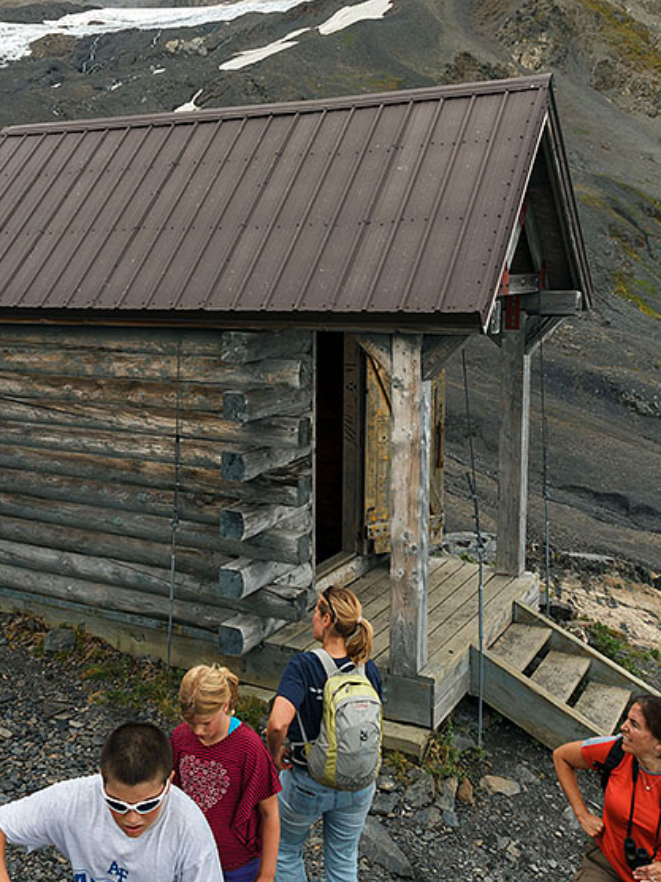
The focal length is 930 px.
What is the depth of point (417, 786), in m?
6.27
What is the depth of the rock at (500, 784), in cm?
657.8
